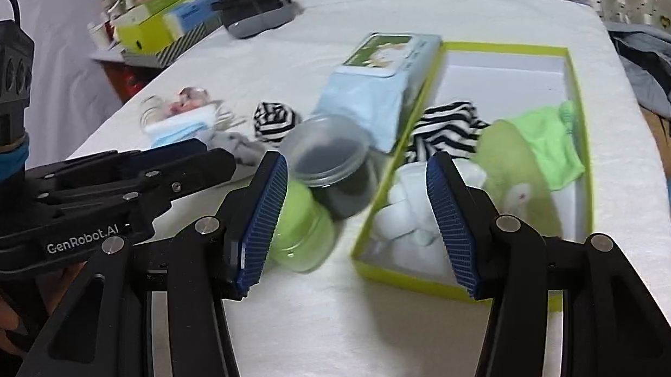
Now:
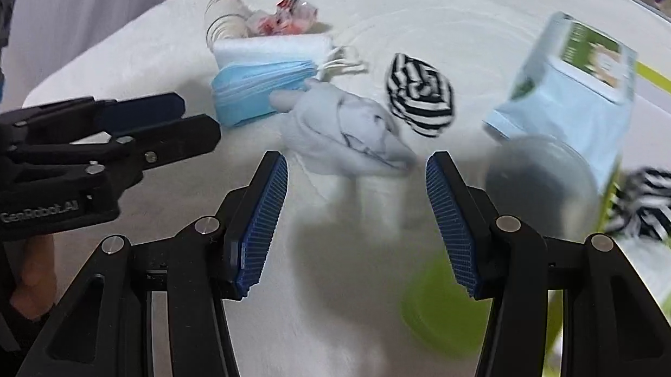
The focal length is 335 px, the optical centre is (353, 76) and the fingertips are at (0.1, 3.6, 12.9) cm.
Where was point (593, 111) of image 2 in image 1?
[369, 89]
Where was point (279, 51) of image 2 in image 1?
[183, 122]
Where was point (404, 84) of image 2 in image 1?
[258, 118]
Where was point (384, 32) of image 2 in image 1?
[257, 93]
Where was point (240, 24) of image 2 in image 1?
[159, 112]
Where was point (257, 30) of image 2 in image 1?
[169, 113]
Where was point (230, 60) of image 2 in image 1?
[157, 135]
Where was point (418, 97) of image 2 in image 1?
[265, 123]
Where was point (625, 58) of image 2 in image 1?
[413, 44]
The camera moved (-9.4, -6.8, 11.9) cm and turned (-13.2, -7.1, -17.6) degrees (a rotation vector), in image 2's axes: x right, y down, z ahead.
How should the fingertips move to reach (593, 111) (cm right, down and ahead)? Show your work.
Match in image 1: (369, 89)
Lens distortion: too large to triangulate
Depth ≈ 16.9 cm
Right of the camera ≈ 15.0 cm
Down from the camera ≈ 2.2 cm
From the fingertips = (right, down, depth) - fingertips = (15.0, 2.2, 16.9) - (0.1, 3.6, 12.9) = (14.9, -1.4, 4.0) cm
Is that point where the fingertips would close? no
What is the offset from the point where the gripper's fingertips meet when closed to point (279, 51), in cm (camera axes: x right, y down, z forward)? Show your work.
Match in image 1: (183, 122)
Lens distortion: large, but it has little effect on this depth
Without the rotation = (183, 122) rotated by (13.2, 7.1, 17.6) degrees = (236, 0)
Disparity in y = 0 - 51 = -51 px
Pixels from centre = 0 - 76 = -76 px
Depth = (focal length · move down - pixels from centre · move ahead) / disparity = (335 · (-6.8) - (-76) · 11.9) / (-51) = (-2278 - (-904.4)) / (-51) = -1373.6 / (-51) = 26.9 cm
Right of the camera = (x - centre x) · depth / focal length = (279 - 353) · 26.9 / 335 = -5.9 cm
Down from the camera = (y - centre y) · depth / focal length = (51 - 76) · 26.9 / 335 = -2.0 cm
From the fingertips = (right, down, depth) - fingertips = (-5.9, -2.0, 26.9) - (0.1, 3.6, 12.9) = (-6.0, -5.6, 14.0) cm
Is that point where the fingertips would close? no
